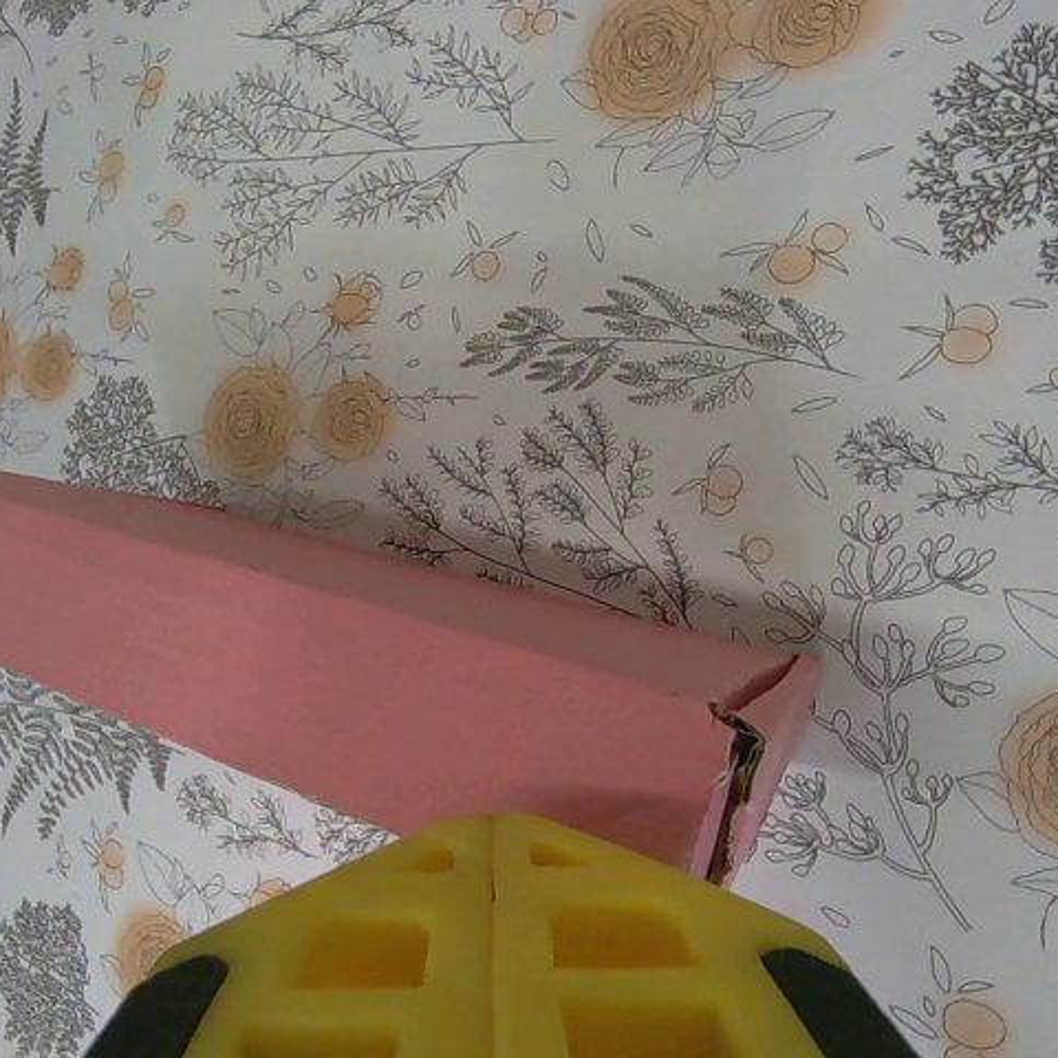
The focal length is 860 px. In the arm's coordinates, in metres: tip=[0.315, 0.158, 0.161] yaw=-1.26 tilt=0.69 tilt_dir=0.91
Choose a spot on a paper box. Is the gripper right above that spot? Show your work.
Paper box: at (413, 695)
Spot straight below the gripper: (721, 718)
Gap right in the picture ≈ -0.026 m
Gap up in the picture ≈ 0.015 m
Picture right, in the arm's axes = (cos(yaw), sin(yaw)) = (cos(-1.26), sin(-1.26)) = (0.306, -0.952)
Picture up, in the arm's axes = (-sin(yaw), cos(yaw)) = (0.952, 0.306)
Move = gap right × picture right + gap up × picture up = -0.026 × (0.306, -0.952) + 0.015 × (0.952, 0.306) = (0.006, 0.029) m
New position = tip + move = (0.315, 0.158) + (0.006, 0.029) = (0.321, 0.187) m
Length of the move = √(0.006² + 0.029²) = 0.030 m
Lined up (within 0.02 m)? 0.030 ≥ 0.02, so no
